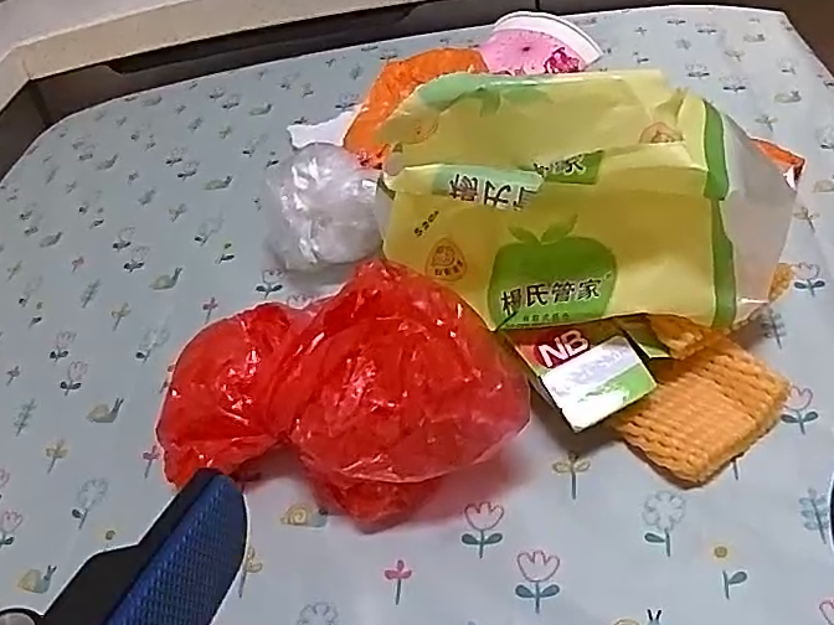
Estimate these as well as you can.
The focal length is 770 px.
Input: Across the image, toward the yellow-green bag at (x=554, y=201), which way does the red plastic bag at (x=389, y=386) need to go? Left or right?
Output: Right.
Input: Does the width of the yellow-green bag at (x=554, y=201) exceed 0.21 meters? True or false?
Output: False.
Input: Starting at the red plastic bag at (x=389, y=386) in the picture, would you move down or up to reach the yellow-green bag at (x=554, y=201)?
Output: Up.
